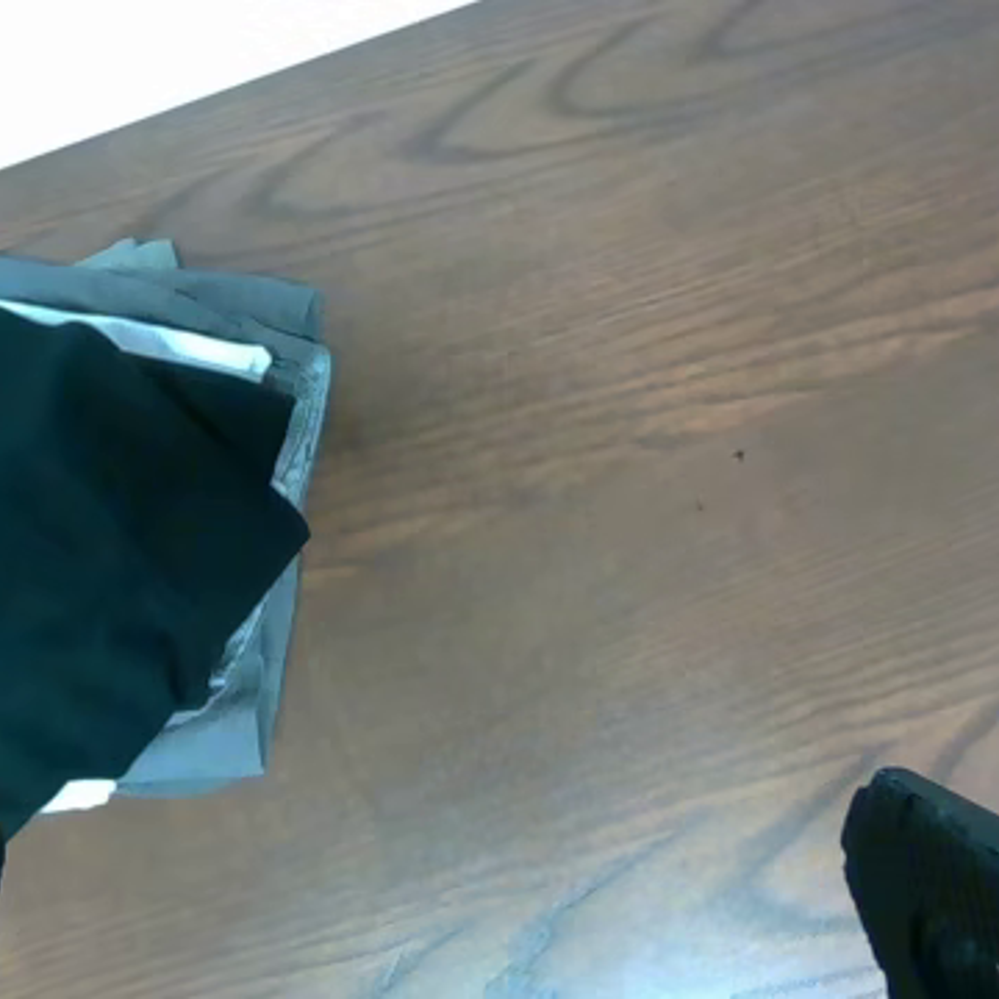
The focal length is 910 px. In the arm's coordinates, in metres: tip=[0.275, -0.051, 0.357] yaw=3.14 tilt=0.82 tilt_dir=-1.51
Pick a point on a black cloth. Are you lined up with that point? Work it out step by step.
Black cloth: pixel (15, 536)
Spot straight below the gripper: (471, 840)
Gap right in the image ≈ -0.160 m
Gap up in the image ≈ 0.101 m
Image right, in the arm's axes = (cos(yaw), sin(yaw)) = (cos(3.14), sin(3.14)) = (-1.000, 0.002)
Image up, in the arm's axes = (-sin(yaw), cos(yaw)) = (-0.002, -1.000)
Move = gap right × image right + gap up × image up = -0.160 × (-1.000, 0.002) + 0.101 × (-0.002, -1.000) = (0.160, -0.101) m
Target = tip + move = (0.275, -0.051) + (0.160, -0.101) = (0.435, -0.152) m
Distance to move = √(0.160² + (-0.101)²) = 0.189 m
Lined up (within 0.02 m)? 0.189 ≥ 0.02, so no
